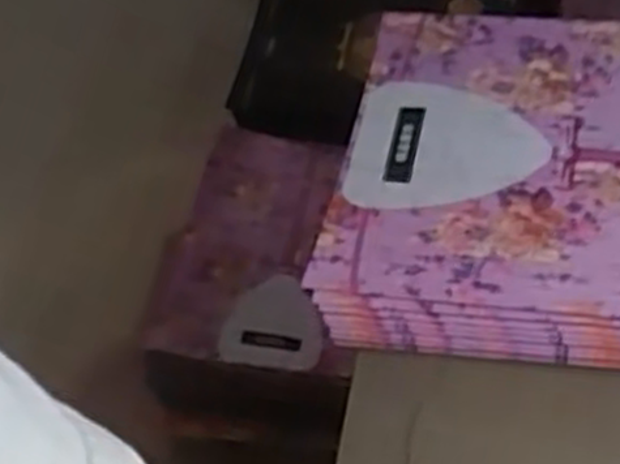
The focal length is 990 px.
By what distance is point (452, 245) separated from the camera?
636mm

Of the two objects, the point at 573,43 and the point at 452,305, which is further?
the point at 573,43

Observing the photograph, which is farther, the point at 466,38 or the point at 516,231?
the point at 466,38

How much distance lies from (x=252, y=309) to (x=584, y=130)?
0.656 metres

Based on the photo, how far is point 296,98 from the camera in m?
1.630

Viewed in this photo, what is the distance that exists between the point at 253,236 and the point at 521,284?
838 mm

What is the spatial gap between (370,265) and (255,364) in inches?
25.19

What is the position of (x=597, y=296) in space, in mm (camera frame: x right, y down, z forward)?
(175, 39, 588)

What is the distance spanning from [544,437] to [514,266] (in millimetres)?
114

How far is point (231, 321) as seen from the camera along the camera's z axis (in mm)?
1269

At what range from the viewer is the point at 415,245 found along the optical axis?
641 millimetres

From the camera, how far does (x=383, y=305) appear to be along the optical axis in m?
0.610

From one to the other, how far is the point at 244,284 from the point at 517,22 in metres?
0.627

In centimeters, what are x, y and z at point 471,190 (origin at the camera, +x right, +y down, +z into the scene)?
(11.2, -2.8, 67.5)

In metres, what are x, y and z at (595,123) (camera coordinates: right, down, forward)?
(0.205, -0.078, 0.697)

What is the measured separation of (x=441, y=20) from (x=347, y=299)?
0.291 metres

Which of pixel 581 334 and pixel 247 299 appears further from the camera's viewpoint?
pixel 247 299

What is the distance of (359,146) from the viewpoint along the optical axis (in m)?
0.723

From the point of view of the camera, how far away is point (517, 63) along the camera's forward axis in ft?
2.493

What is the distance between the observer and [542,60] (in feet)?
2.463

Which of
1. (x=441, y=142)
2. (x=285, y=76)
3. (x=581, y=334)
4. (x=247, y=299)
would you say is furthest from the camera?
(x=285, y=76)

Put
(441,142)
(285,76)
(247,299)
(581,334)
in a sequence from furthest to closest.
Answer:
(285,76) > (247,299) > (441,142) > (581,334)

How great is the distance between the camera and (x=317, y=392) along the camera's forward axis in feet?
4.045
